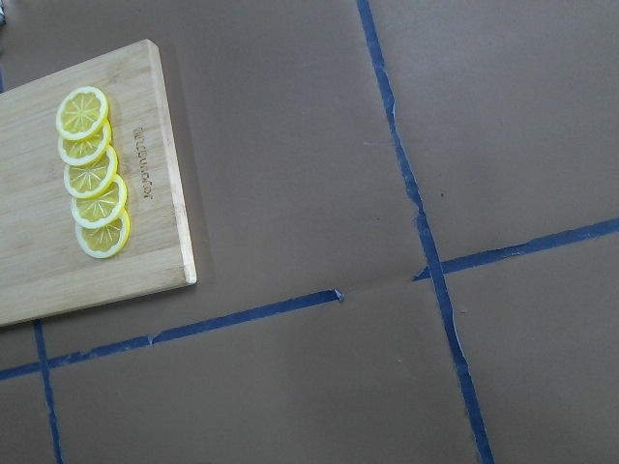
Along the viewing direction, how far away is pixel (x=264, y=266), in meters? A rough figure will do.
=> 0.40 m
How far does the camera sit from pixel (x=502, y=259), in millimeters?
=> 352 mm
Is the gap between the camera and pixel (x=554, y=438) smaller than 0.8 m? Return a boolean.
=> true
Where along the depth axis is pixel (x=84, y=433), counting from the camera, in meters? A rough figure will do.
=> 0.44 m
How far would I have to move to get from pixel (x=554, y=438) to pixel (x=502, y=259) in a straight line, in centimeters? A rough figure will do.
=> 14 cm
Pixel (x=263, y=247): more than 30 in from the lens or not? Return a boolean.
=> false
